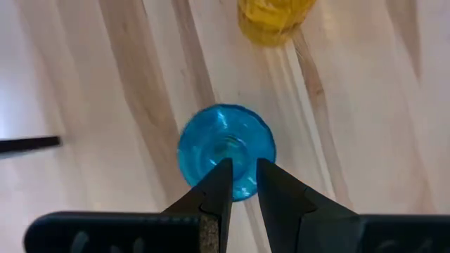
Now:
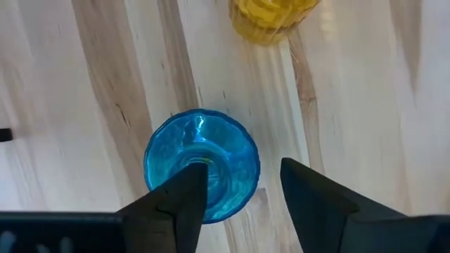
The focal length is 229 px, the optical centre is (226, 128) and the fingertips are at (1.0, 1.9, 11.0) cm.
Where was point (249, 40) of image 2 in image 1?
[257, 44]
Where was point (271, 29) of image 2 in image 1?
[276, 31]
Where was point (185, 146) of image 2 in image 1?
[212, 136]
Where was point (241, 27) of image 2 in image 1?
[250, 33]
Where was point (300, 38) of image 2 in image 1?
[303, 36]
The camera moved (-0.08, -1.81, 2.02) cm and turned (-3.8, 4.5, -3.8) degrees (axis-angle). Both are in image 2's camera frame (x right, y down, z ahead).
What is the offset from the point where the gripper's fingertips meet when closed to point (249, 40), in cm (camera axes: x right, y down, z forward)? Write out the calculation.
Same point in image 1: (257, 44)
Lens distortion: small
Corrected for the turn = (257, 44) rotated by (3.8, -4.5, 3.8) degrees = (246, 29)
Parallax in y = 29 - 40 = -11 px
Pixels from centre = 29 - 128 = -99 px
Depth = (focal length * move down - pixels from centre * move ahead) / parallax = (229 * (-1.81) - (-99) * 2.02) / (-11) = (-414.49 - (-199.98)) / (-11) = -214.51 / (-11) = 19.5 cm
Right of the camera = (x - centre x) * depth / focal length = (249 - 226) * 19.5 / 229 = 2.0 cm
Down from the camera = (y - centre y) * depth / focal length = (40 - 128) * 19.5 / 229 = -7.5 cm
Offset = (right, down, depth) - fingertips = (2.0, -7.5, 19.5) - (1.0, 1.9, 11.0) = (1.0, -9.4, 8.5) cm
Between the fingers? no
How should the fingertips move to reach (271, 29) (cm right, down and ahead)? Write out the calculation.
Same point in image 1: (276, 31)
Lens distortion: small
Corrected for the turn = (276, 31) rotated by (3.8, -4.5, 3.8) degrees = (266, 17)
Parallax in y = 17 - 29 = -12 px
Pixels from centre = 17 - 128 = -111 px
Depth = (focal length * move down - pixels from centre * move ahead) / parallax = (229 * (-1.81) - (-111) * 2.02) / (-12) = (-414.49 - (-224.22)) / (-12) = -190.27 / (-12) = 15.9 cm
Right of the camera = (x - centre x) * depth / focal length = (271 - 226) * 15.9 / 229 = 3.1 cm
Down from the camera = (y - centre y) * depth / focal length = (29 - 128) * 15.9 / 229 = -6.9 cm
Offset = (right, down, depth) - fingertips = (3.1, -6.9, 15.9) - (1.0, 1.9, 11.0) = (2.1, -8.8, 4.9) cm
Between the fingers? no
